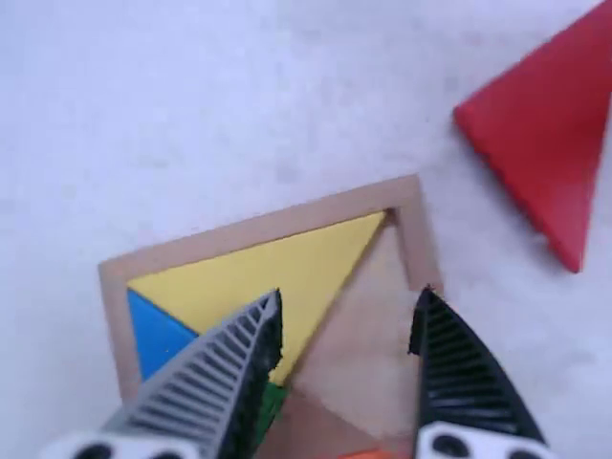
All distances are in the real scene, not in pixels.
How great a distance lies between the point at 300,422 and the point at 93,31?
158 mm

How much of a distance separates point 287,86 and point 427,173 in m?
0.056

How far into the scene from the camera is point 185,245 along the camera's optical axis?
0.506 ft

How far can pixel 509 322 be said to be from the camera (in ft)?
0.460

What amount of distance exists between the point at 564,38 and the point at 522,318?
91 millimetres

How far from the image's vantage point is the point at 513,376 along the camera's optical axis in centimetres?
14.0

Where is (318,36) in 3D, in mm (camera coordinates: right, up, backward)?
(8, 63, -148)

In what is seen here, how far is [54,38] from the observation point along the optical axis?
0.533 feet

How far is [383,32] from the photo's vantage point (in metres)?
0.145

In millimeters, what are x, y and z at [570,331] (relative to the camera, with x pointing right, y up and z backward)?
(86, -34, -138)

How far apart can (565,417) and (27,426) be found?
0.620 ft

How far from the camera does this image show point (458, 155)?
0.141 m

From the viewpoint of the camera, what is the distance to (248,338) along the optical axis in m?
0.109

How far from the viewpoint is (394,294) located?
145mm

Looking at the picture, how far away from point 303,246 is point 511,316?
70 millimetres

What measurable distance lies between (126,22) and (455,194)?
0.131 meters

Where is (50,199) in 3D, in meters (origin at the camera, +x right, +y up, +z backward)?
(-0.092, 0.009, -0.163)

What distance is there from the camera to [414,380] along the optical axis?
14.3cm
